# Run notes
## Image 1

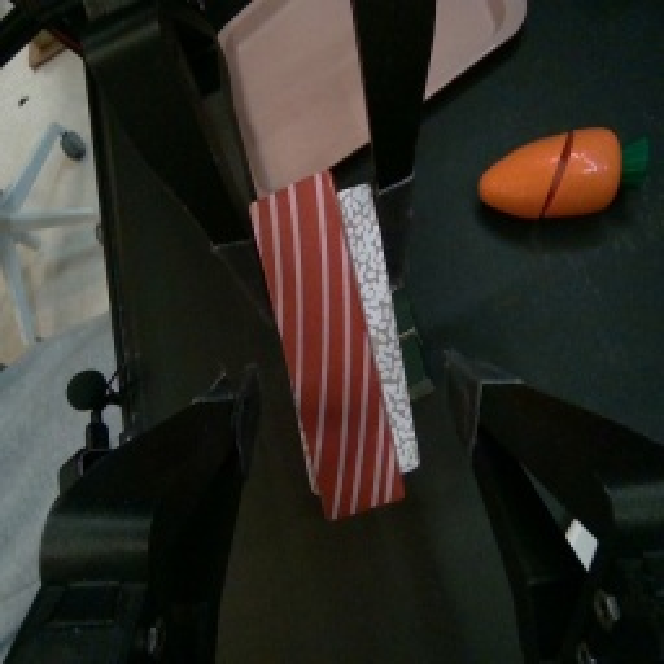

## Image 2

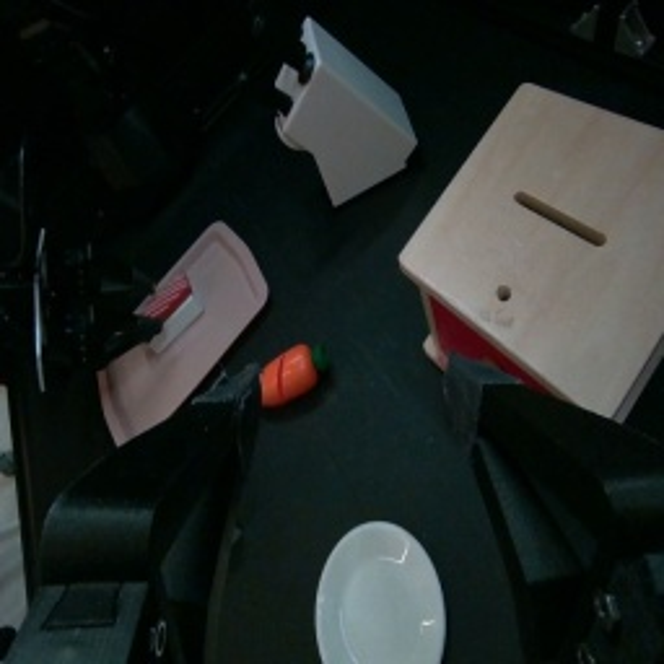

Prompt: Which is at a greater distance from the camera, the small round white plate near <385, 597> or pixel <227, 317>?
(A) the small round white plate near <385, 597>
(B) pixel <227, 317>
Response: (B)

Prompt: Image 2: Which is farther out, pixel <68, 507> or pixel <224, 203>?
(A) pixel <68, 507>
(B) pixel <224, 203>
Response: (B)

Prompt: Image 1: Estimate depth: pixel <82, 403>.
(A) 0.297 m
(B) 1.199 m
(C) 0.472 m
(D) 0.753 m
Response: (A)

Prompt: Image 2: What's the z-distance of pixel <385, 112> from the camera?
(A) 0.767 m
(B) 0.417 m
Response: (B)

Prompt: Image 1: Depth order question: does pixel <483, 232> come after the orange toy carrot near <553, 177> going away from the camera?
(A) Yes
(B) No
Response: (A)

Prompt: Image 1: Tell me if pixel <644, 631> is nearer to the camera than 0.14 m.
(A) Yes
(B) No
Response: (A)

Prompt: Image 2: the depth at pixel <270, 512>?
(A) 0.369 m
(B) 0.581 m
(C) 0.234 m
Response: (A)

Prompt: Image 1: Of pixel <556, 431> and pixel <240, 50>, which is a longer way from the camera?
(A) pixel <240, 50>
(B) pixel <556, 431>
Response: (A)

